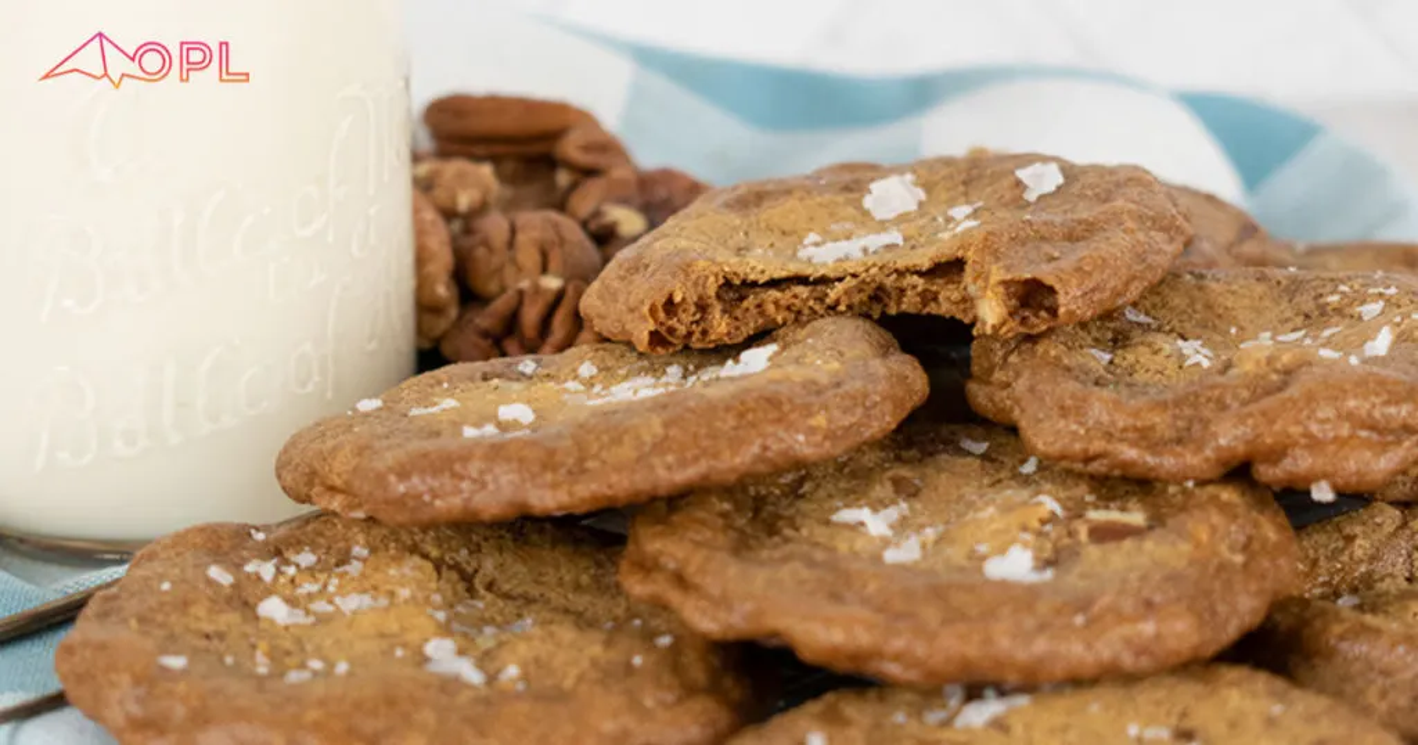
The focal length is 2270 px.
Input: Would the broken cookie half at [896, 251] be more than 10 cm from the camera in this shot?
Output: Yes.
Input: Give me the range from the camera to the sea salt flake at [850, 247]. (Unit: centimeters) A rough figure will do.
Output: 28 cm or so.
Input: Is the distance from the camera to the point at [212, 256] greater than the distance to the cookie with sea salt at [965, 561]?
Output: Yes.
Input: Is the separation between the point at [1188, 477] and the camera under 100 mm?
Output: No.
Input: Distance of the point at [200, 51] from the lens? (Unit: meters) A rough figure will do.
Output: Roughly 0.28 m.
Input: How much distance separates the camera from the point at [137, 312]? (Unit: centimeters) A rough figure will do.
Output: Looks like 29 cm.
